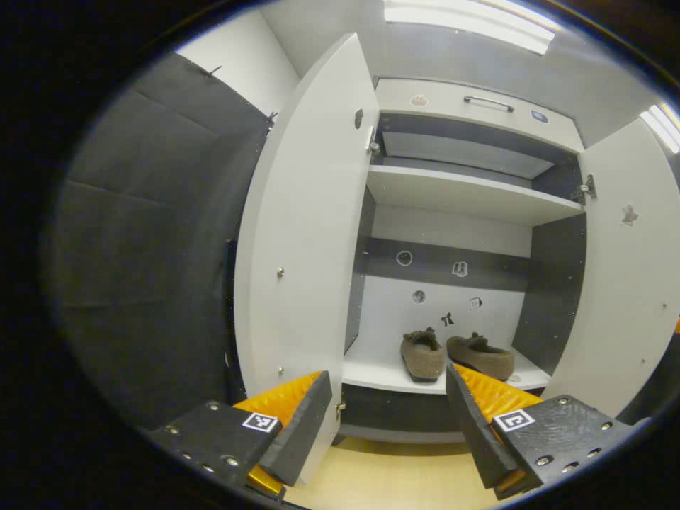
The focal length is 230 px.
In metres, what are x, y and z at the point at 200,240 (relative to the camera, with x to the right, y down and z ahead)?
(-0.631, -0.071, 0.868)

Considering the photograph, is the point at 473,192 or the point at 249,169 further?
the point at 249,169

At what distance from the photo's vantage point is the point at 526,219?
18.33 inches

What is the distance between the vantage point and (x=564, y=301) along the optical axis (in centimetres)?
35.8

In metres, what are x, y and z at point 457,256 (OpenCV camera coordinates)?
(0.333, 0.006, 0.578)

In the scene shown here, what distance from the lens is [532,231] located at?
511 millimetres

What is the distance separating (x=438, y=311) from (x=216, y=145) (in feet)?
4.018

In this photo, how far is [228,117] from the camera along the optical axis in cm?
84.9

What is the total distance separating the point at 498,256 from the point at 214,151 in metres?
1.259

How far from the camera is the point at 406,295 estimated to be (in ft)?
2.047

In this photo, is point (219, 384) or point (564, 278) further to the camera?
point (219, 384)

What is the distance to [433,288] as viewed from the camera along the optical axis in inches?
23.59

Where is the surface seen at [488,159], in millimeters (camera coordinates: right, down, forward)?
(434, -337, 517)

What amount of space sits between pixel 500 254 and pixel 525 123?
441 millimetres

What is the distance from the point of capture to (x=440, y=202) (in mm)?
523

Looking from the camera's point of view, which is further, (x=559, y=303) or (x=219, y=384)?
(x=219, y=384)

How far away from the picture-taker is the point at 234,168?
997 millimetres

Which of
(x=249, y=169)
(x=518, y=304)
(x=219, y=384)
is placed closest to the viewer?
(x=518, y=304)

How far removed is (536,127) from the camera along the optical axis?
308 millimetres

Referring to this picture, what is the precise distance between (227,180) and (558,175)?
4.491 ft

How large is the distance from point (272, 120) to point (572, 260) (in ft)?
5.535

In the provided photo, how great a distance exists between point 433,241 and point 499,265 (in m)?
0.219

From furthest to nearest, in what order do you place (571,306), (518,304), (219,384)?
(219,384)
(518,304)
(571,306)
